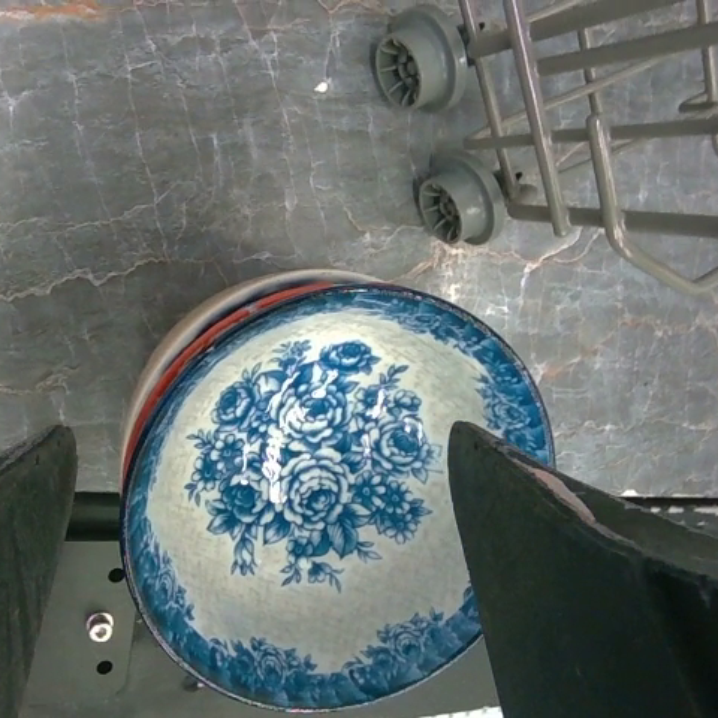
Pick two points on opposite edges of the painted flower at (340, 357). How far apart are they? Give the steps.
Physical span ≈ 1.7 cm
Edge pixels: (320, 357), (376, 357)
Span in pixels = 376 − 320 = 56 px
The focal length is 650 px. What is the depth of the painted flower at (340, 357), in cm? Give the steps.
Distance from the camera = focal length × physical span ÷ span in pixels = 650 × 1.7 ÷ 56 = 19.7 cm
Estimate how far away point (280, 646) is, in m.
0.189
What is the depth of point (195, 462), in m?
0.195
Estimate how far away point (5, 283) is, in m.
0.216
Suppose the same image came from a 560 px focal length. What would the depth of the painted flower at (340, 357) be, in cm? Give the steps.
Distance from the camera = focal length × physical span ÷ span in pixels = 560 × 1.7 ÷ 56 = 17.0 cm
